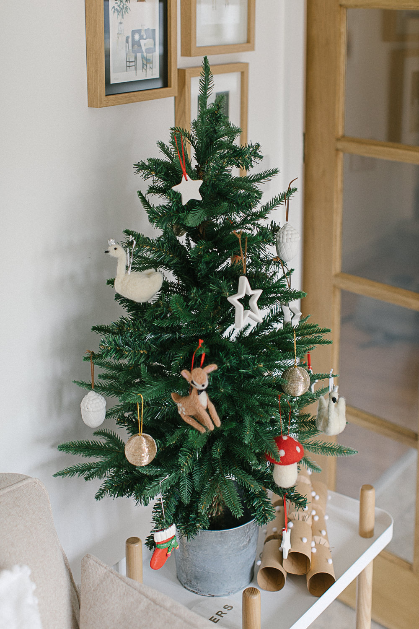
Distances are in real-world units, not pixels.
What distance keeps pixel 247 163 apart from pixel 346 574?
2.55 ft

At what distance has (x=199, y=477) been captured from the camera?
961mm

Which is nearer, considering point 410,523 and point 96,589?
point 96,589

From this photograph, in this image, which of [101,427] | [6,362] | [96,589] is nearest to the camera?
[96,589]

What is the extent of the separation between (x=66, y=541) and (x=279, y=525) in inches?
17.3

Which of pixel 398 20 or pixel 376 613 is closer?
pixel 398 20

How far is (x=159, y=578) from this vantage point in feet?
3.83

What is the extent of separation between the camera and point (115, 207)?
3.87 ft

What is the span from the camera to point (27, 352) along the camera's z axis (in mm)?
1076

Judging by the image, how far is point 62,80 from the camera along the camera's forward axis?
3.37ft

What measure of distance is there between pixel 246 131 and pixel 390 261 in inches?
19.9

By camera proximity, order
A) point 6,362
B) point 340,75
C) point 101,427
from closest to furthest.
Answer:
1. point 6,362
2. point 101,427
3. point 340,75

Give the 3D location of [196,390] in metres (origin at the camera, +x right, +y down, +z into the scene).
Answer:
(-0.02, 0.11, 0.85)

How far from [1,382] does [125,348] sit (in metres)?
0.26

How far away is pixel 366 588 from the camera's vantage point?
49.1 inches

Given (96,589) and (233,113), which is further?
(233,113)

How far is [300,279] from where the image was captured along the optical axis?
5.77 ft

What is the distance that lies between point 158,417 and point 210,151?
1.47 ft

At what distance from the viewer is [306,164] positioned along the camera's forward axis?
1658mm

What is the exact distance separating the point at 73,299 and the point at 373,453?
1.03 m

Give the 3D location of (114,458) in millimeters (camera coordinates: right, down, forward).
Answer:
(-166, 251, 1037)

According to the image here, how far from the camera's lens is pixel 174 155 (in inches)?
38.6

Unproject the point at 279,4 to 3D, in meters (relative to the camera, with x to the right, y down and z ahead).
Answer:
(0.18, -0.78, 1.50)
